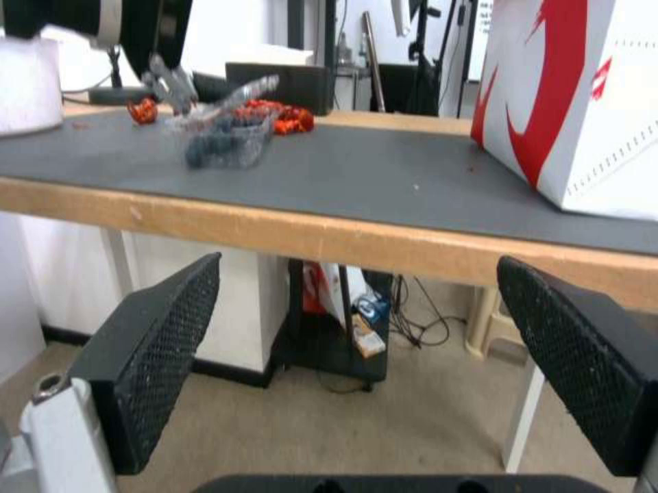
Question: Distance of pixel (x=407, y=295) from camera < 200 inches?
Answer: Yes.

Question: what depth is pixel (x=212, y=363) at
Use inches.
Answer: 48.9 inches from the camera.

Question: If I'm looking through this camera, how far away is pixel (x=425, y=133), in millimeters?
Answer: It's 590 millimeters away.

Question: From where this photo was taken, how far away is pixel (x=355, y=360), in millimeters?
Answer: 1236 millimeters or so.

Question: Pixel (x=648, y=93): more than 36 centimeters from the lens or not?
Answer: No.

